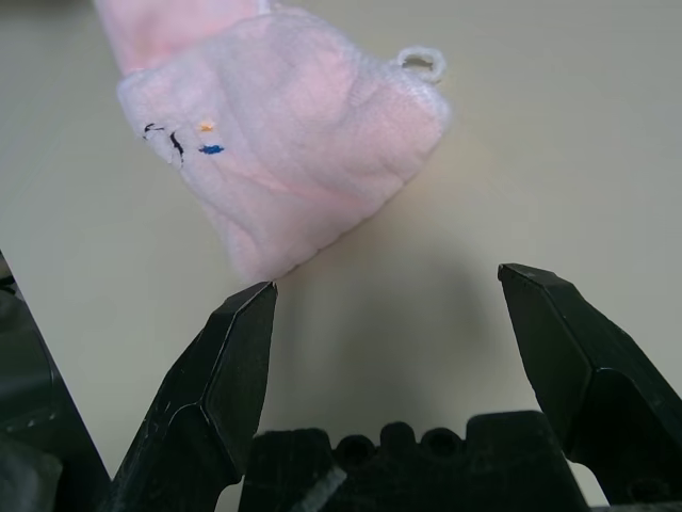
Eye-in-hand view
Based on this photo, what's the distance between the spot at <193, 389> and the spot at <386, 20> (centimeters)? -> It comes to 24.2 cm.
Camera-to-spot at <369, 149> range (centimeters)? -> It's 18.7 cm away.
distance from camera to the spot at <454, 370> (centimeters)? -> Maybe 15.9 cm.
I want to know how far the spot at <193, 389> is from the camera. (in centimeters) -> Around 7.6 cm.
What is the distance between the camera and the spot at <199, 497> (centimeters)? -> I'd estimate 7.2 cm.
